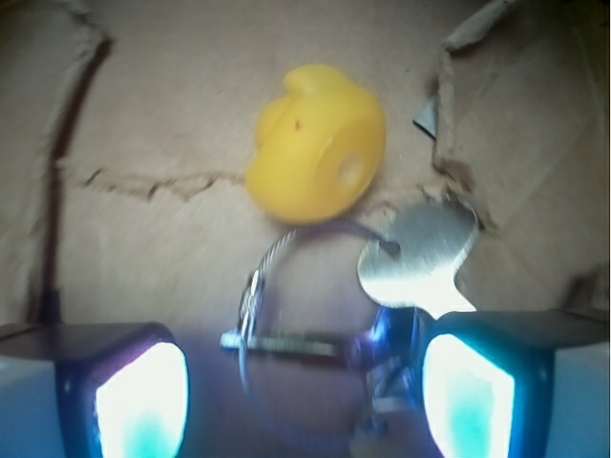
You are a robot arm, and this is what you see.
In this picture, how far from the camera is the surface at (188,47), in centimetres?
8.7 centimetres
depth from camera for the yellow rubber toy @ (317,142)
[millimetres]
58 millimetres
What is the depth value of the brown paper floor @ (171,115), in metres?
0.085 metres
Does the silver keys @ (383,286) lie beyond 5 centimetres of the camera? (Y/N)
Y
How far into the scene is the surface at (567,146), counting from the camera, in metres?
0.083 metres
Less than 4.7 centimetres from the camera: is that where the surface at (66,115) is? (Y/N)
N
